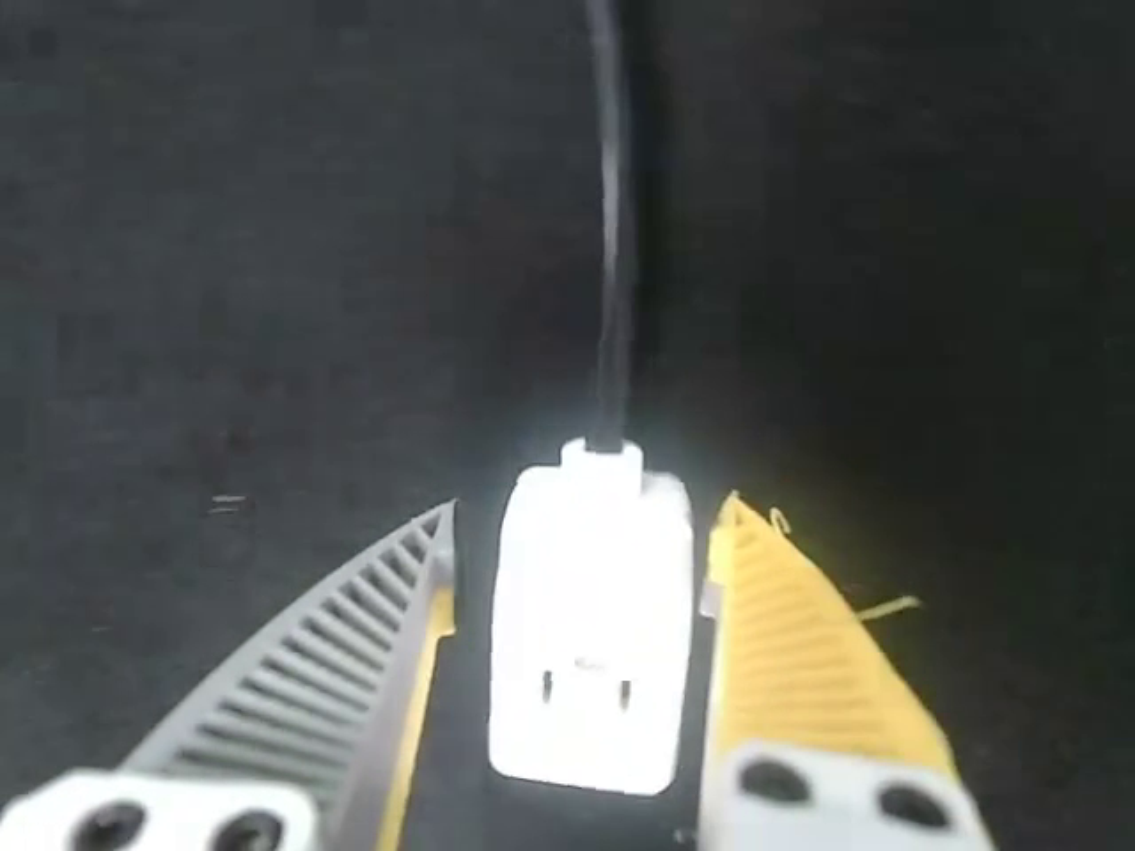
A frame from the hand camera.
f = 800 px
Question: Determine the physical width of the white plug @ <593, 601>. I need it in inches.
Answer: I'd estimate 1.1in.

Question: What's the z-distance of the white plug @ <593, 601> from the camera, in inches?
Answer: Depth: 4.5in.

